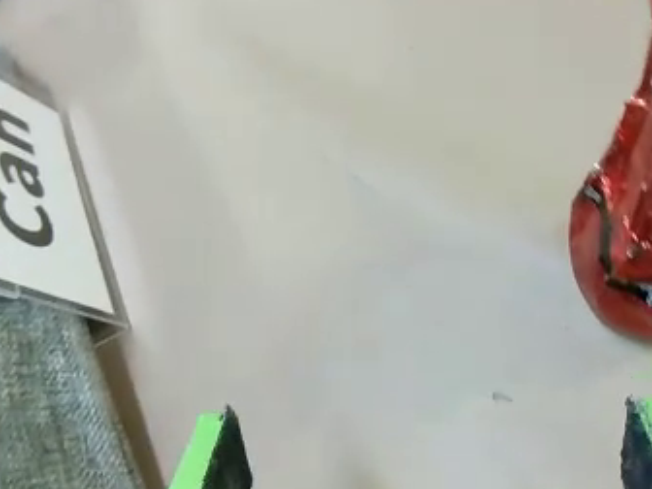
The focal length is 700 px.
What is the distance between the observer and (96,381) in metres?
0.232

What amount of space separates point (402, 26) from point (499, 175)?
0.079 meters

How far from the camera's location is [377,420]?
0.220 meters

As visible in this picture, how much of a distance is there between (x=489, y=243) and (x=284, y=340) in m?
0.077

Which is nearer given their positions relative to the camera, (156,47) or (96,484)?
(96,484)

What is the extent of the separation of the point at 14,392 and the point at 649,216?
0.606 feet

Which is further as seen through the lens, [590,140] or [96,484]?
[590,140]

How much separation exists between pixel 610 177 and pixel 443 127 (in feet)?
0.279

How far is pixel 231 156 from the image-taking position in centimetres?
27.5

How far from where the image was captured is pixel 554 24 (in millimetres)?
250

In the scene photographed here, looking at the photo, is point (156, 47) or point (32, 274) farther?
point (156, 47)

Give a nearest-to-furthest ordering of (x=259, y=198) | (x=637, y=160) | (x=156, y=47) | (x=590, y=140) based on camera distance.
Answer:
(x=637, y=160) < (x=590, y=140) < (x=259, y=198) < (x=156, y=47)

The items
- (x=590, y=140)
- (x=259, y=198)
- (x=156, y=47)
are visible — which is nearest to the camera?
(x=590, y=140)

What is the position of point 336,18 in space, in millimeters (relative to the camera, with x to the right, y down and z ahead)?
(3, -94, 283)

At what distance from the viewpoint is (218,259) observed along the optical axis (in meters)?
0.260

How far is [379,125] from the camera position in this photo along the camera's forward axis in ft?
0.846

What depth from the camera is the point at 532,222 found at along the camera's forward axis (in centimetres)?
22.6

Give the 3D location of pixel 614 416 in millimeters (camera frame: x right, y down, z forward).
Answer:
(86, 53, 196)

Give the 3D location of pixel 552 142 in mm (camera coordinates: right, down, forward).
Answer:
(78, -36, 234)

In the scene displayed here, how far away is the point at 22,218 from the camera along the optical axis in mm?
238

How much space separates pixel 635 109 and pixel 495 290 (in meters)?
0.082

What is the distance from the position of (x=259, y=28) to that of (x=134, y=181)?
84 millimetres

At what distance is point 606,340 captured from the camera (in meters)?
0.205
